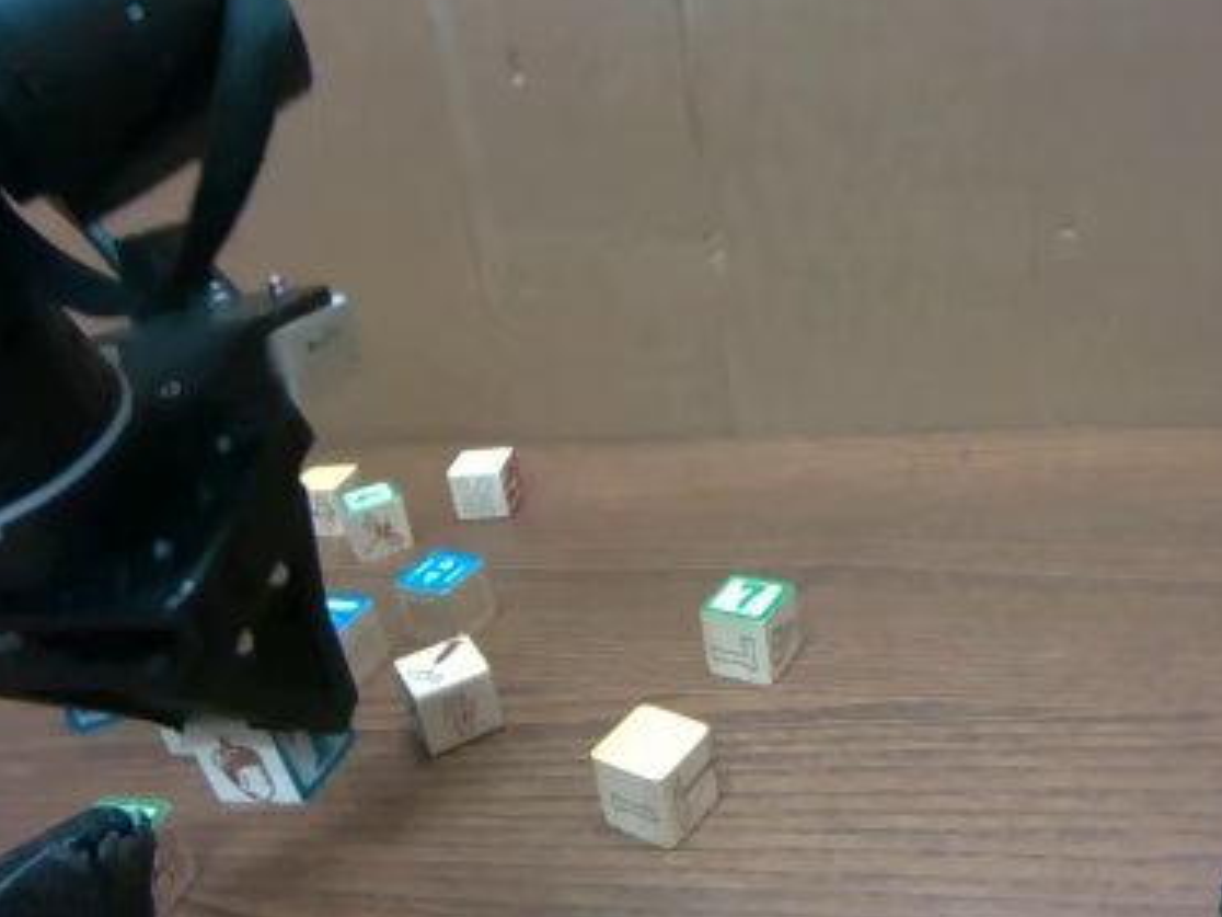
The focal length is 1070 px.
<question>How wide is the pale cube located at <652, 760>, so I know how far to open the claw? Use cm.</question>
<answer>4.6</answer>
<question>how far away is the pale cube located at <652, 760> from the camera in this shot
Use cm.</question>
<answer>34.5</answer>
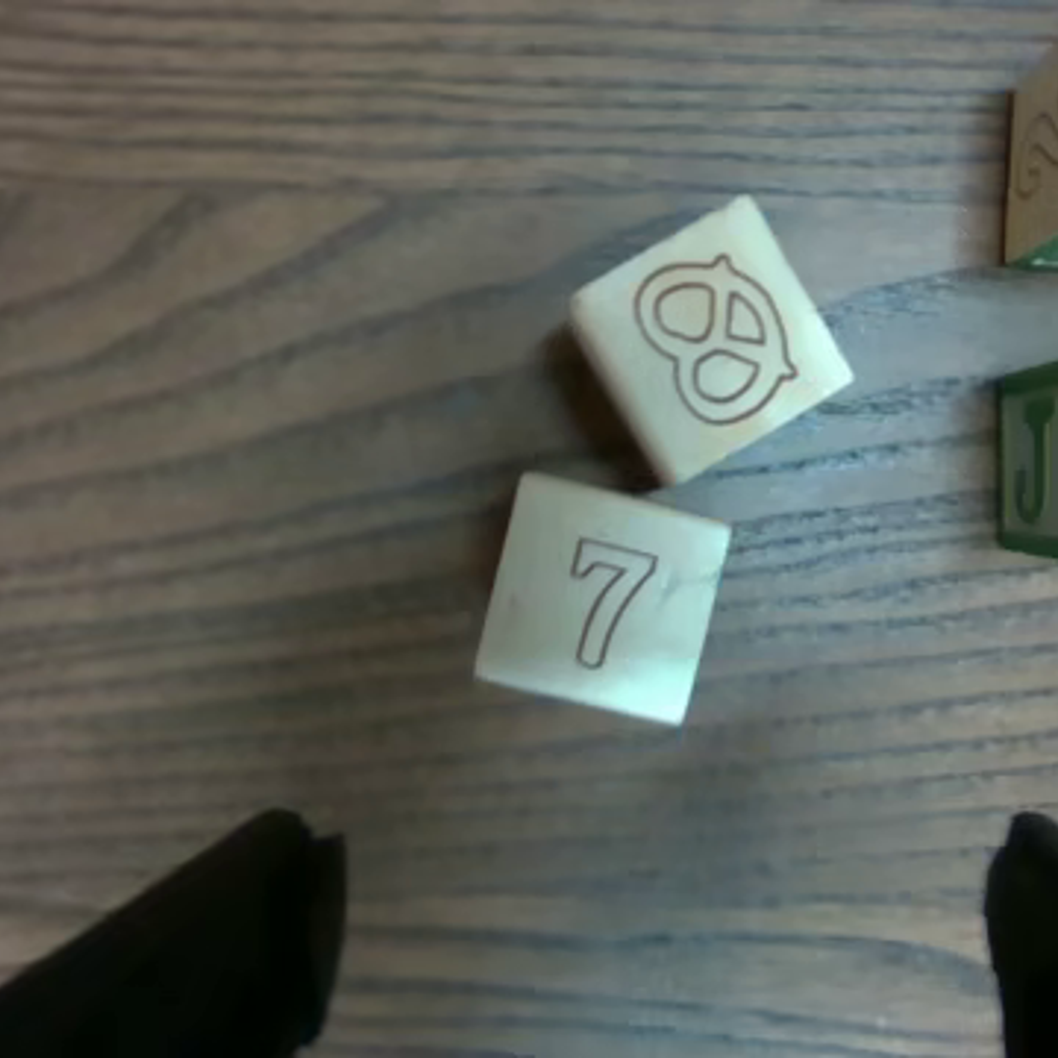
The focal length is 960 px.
<question>How wide is the pale white cube located at <612, 559>, so I know how far to open the claw? Use cm.</question>
<answer>2.9</answer>
<question>how far away is the pale white cube located at <612, 559> from the camera in this shot
Use cm.</question>
<answer>13.1</answer>
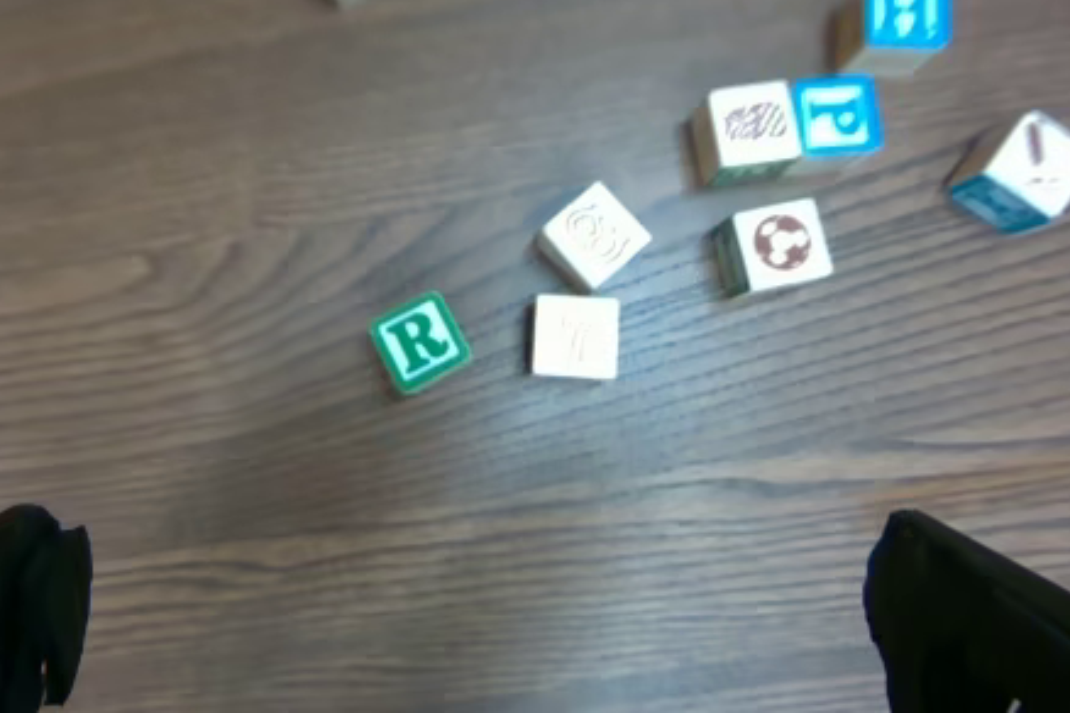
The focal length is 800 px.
<question>how far away is the pale white cube located at <594, 235> from the camera in this shot
Use cm.</question>
<answer>29.7</answer>
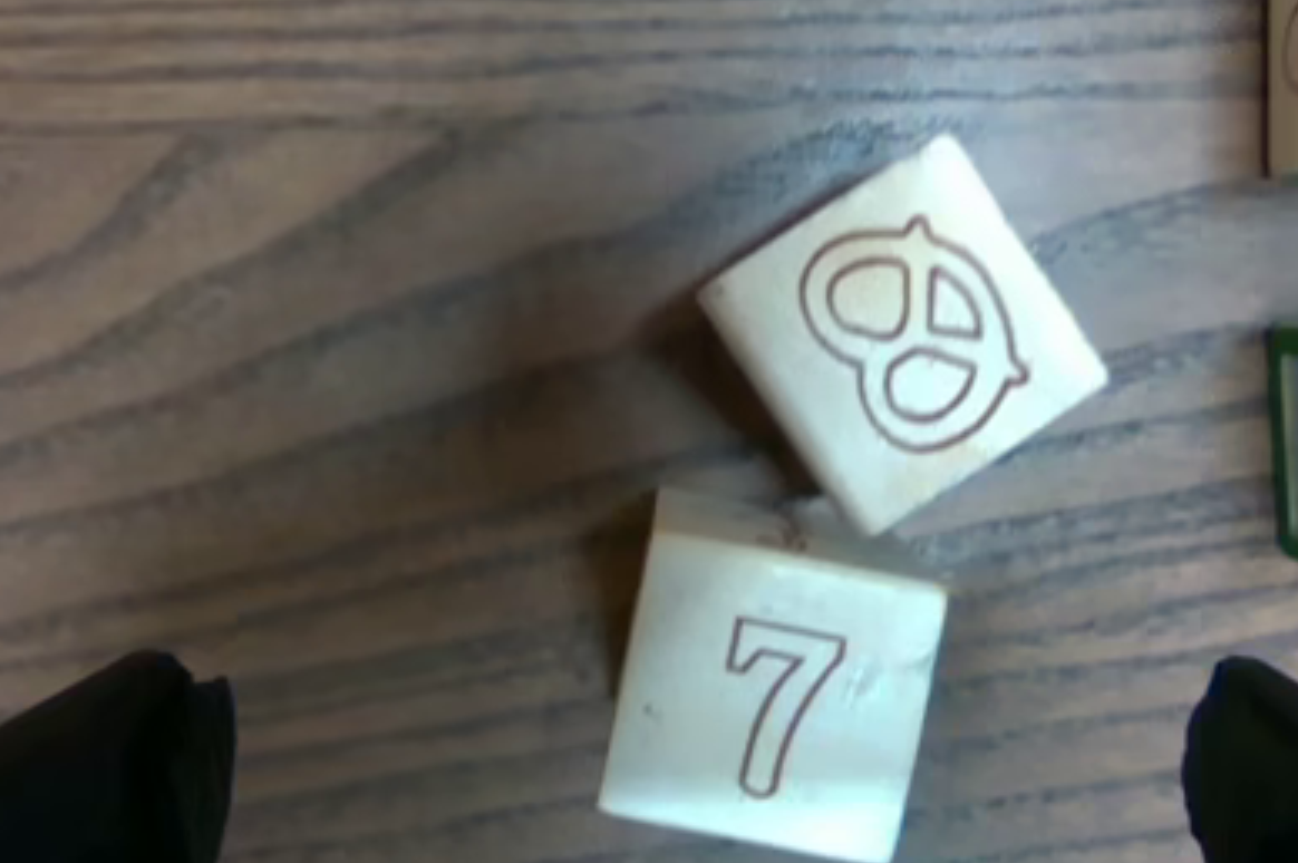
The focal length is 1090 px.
<question>how far away is the pale white cube located at <891, 319> from the camera in this shot
Use cm.</question>
<answer>10.7</answer>
